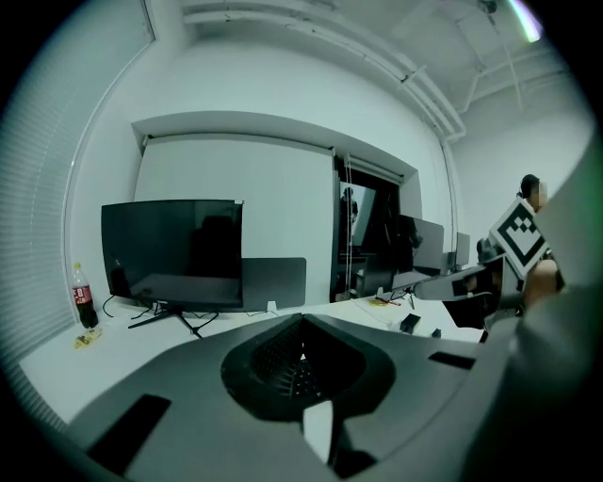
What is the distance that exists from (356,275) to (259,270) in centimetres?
85.5

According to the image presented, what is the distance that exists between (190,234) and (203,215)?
0.078 meters

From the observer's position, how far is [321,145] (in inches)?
35.29

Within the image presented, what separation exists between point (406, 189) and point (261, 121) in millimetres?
1409

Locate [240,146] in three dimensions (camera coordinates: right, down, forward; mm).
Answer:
(-365, -586, 732)

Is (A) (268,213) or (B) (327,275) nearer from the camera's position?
(A) (268,213)

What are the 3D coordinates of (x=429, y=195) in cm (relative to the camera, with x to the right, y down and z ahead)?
(130.1, -48.0, 111.6)

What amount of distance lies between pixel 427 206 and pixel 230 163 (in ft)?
5.519

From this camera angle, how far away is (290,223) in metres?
0.839

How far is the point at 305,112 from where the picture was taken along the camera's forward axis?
696 mm

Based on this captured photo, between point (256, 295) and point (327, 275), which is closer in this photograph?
point (256, 295)

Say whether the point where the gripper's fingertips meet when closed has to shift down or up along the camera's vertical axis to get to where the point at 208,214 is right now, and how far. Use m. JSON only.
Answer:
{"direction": "up", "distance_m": 0.143}

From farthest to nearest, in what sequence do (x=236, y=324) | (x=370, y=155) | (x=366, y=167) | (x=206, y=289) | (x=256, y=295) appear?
(x=366, y=167)
(x=370, y=155)
(x=256, y=295)
(x=236, y=324)
(x=206, y=289)

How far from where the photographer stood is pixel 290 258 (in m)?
0.618

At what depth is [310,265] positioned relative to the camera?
88.2 centimetres

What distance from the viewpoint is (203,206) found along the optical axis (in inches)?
15.48

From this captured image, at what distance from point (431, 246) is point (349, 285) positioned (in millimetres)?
668

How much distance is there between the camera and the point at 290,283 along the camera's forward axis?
0.623m

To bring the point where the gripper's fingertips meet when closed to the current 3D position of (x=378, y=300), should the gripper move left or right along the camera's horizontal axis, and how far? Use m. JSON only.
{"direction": "right", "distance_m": 0.434}

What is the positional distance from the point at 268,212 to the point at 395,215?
1287mm

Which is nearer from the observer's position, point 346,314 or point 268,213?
point 346,314

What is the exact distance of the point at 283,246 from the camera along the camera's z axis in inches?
32.58

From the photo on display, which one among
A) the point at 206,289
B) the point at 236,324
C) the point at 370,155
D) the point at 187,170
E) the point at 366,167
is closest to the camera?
the point at 206,289

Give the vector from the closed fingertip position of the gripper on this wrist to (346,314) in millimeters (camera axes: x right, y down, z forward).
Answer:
(199, 278, 484)

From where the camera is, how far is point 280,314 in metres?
0.588

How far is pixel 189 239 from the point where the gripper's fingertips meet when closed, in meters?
0.466

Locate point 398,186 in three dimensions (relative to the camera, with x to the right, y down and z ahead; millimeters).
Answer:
(1015, -583, 1264)
